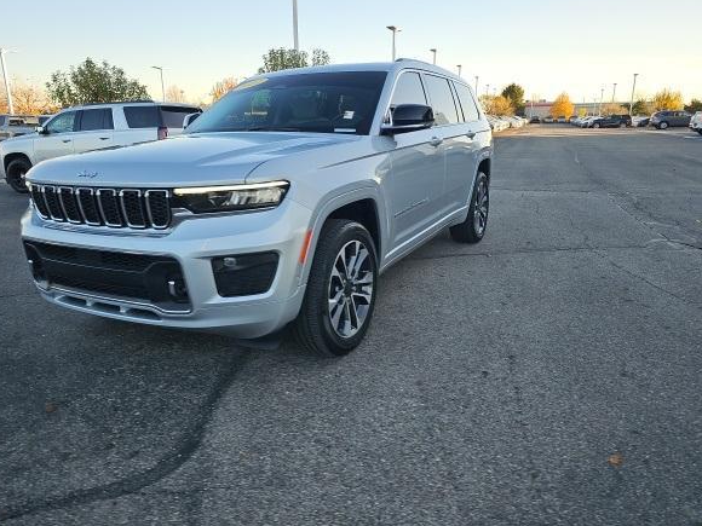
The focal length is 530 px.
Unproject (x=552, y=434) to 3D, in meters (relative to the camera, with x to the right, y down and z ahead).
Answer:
(0.98, 0.83, 2.55)

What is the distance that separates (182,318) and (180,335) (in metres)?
0.98

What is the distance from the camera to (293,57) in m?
25.8

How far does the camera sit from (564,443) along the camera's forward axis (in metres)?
2.49

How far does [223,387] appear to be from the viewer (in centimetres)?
303

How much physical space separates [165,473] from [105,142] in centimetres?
996

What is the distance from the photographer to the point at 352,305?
11.3 feet

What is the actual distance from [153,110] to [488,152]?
24.3 ft

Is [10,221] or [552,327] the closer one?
[552,327]

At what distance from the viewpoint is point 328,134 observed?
11.8ft

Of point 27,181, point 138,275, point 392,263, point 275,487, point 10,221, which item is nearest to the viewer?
point 275,487

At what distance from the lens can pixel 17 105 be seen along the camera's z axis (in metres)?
68.1

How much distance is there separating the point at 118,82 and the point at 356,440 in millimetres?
38270

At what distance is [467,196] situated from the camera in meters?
5.80

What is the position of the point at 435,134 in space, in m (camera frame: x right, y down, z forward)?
(0.74, -1.13, 4.62)

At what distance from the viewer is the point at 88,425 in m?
2.68

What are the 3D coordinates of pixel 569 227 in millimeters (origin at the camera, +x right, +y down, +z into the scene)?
(2995, -482, 7174)

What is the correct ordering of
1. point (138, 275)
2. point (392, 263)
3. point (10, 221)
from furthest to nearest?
point (10, 221) → point (392, 263) → point (138, 275)

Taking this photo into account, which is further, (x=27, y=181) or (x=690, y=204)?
(x=690, y=204)

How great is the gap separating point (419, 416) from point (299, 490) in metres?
0.78

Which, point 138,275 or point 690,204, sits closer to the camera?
point 138,275

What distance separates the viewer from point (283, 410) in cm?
280

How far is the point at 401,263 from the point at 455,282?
0.81 m
